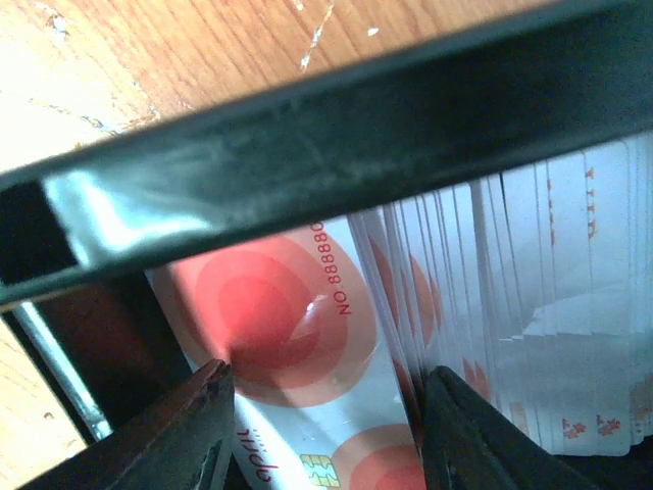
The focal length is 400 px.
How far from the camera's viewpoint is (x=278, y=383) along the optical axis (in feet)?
0.300

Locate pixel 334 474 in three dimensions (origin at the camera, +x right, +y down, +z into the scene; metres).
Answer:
(0.002, 0.059, 0.101)

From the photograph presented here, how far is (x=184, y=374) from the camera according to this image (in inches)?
3.84

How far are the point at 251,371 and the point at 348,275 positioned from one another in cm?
3.4

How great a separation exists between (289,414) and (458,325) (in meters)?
0.045

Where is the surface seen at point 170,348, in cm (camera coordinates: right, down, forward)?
(-3.7, 2.5, 9.5)

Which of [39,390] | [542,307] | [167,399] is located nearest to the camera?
[167,399]

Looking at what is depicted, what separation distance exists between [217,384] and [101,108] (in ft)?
0.242

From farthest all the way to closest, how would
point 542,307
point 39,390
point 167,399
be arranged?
1. point 39,390
2. point 542,307
3. point 167,399

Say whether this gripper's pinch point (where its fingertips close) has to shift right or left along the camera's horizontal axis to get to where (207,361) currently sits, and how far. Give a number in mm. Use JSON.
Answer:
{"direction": "left", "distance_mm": 30}

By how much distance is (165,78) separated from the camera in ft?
0.320

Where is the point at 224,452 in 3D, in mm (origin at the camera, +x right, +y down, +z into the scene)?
(-23, 49, 92)

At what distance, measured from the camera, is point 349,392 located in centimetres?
9.1

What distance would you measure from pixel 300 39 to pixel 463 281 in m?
0.068

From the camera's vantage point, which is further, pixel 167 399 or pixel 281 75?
pixel 281 75

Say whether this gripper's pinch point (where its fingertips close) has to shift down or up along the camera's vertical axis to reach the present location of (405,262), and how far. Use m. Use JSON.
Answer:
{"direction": "up", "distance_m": 0.028}

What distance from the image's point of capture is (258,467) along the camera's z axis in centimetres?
10.6

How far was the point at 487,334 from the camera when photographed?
0.094 meters

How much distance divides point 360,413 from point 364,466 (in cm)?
1.7

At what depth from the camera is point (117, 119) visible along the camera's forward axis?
0.101 meters

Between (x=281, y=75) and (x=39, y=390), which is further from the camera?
(x=39, y=390)

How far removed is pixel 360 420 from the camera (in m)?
0.093

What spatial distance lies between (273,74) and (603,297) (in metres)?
0.093

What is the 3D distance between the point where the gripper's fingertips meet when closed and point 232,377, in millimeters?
24

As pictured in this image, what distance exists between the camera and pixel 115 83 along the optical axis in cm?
9.8

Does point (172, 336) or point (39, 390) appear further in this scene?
point (39, 390)

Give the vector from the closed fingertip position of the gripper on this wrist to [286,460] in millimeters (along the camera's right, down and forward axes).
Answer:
(-12, 23, 6)
